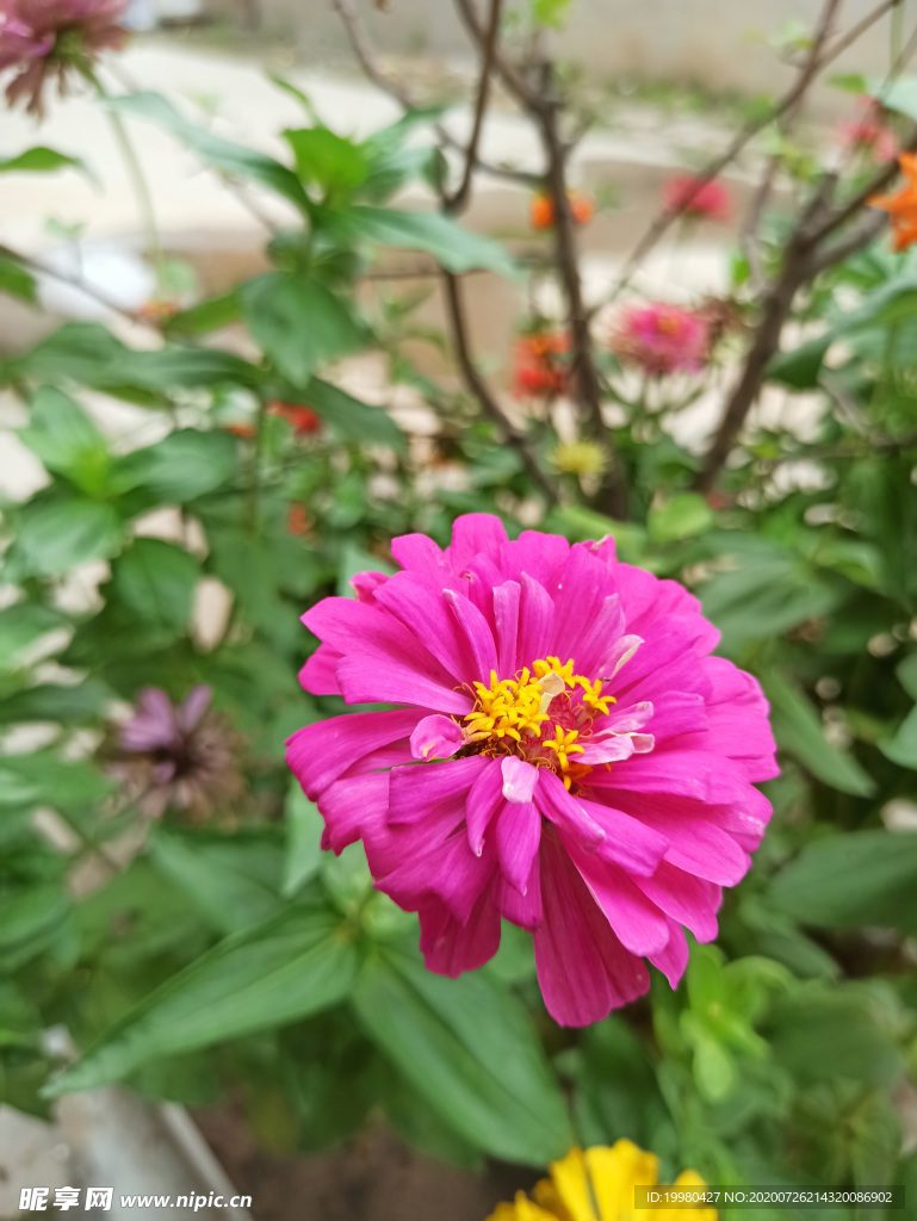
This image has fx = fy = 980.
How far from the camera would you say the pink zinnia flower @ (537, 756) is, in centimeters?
14.6 cm
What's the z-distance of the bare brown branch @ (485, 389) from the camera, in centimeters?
31.6 cm
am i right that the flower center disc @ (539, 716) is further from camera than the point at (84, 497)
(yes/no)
No
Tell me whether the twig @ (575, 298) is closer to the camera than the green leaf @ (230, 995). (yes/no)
No
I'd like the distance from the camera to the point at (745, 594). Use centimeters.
25.5 cm
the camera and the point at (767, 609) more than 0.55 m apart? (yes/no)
No
